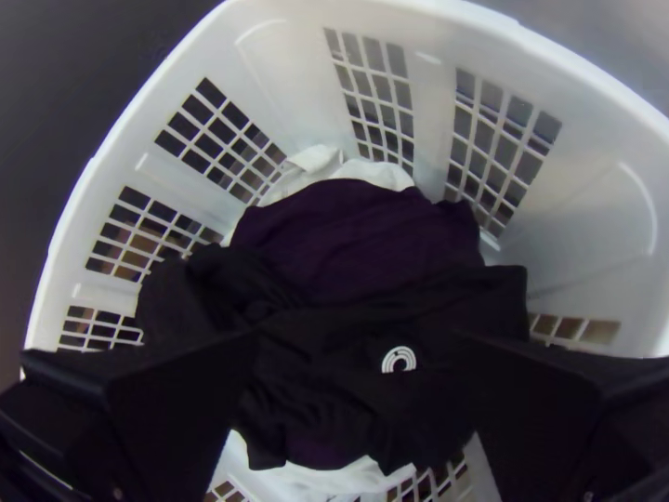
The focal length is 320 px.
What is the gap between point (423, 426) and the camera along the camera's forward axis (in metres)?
0.210

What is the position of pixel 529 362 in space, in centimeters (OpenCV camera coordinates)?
(4.4, 2.5, 6.0)

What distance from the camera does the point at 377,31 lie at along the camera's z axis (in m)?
0.191

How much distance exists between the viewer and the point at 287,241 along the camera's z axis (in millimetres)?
255

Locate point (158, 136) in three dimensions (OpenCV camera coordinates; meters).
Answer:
(-0.169, -0.109, 0.259)

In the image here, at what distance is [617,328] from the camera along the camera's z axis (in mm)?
117

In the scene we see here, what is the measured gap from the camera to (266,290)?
0.238 m

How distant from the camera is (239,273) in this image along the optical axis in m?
0.249

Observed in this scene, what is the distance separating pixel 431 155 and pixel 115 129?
0.307 m

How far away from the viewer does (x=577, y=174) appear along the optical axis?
16.3 centimetres

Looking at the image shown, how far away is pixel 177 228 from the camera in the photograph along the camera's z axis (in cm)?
33.4

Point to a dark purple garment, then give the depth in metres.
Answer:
(356, 231), 0.240 metres

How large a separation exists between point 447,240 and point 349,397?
0.476 feet

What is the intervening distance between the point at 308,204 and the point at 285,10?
180 mm

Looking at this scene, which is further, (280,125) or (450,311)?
(280,125)

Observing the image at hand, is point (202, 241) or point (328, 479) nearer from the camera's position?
point (328, 479)

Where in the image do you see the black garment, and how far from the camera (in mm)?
(329, 400), 231 mm

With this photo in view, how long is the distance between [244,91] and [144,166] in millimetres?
128

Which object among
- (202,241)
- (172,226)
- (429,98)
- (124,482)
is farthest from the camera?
(202,241)
